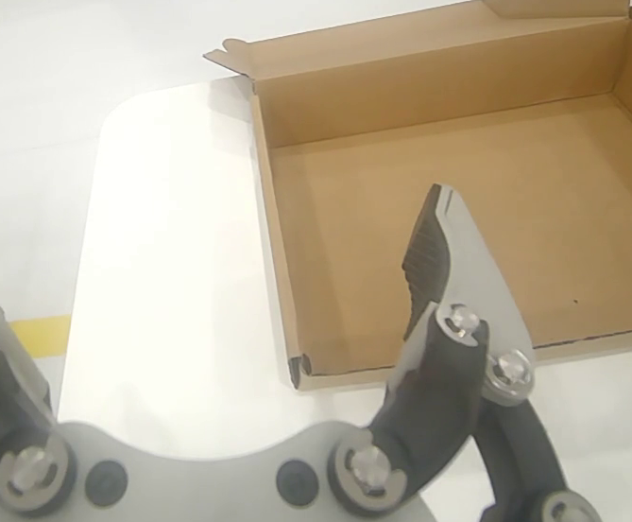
What's the straight distance from the surface at (418,50) over to the surface at (25,222)?
Answer: About 52.5 inches
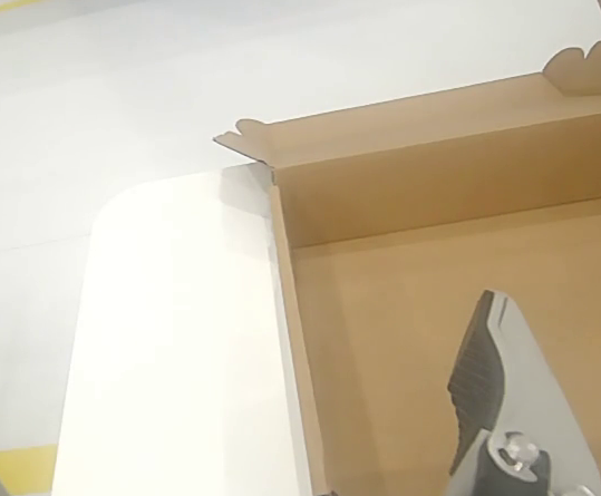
What's the straight distance from the surface at (62,132) over to the surface at (381,95)?
Answer: About 45.2 inches
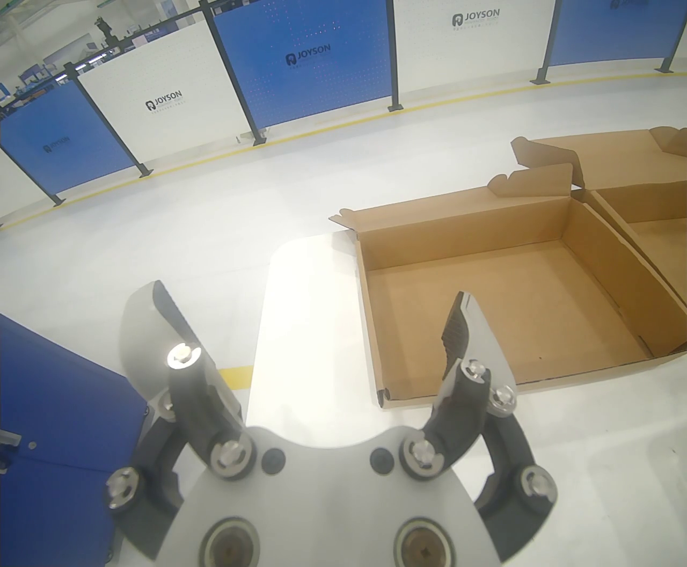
What's the straight distance from the surface at (102,255) over to the surface at (227,87)?
Answer: About 81.6 inches
